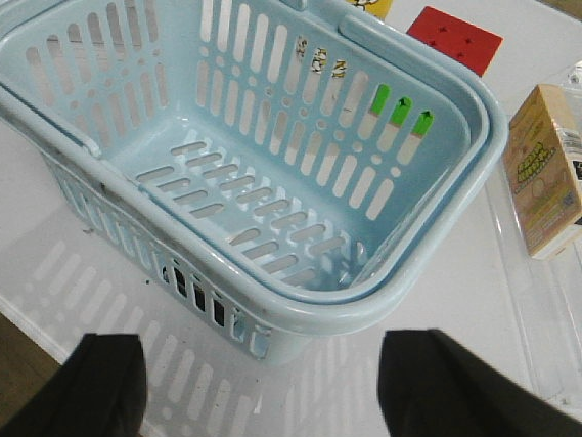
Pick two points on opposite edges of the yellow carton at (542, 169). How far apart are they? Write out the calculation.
Real size: about 17.2 cm
Edges: (542, 84), (542, 257)
Size in pixels = 257 - 84 = 173 px
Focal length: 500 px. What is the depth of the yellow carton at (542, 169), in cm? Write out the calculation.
Depth = focal length * real size / size in pixels = 500 * 17.2 / 173 = 49.7 cm
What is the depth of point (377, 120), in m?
0.393
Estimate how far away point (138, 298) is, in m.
0.431
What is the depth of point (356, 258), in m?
0.467
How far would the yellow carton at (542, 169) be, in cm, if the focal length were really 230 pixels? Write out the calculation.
Depth = focal length * real size / size in pixels = 230 * 17.2 / 173 = 22.9 cm
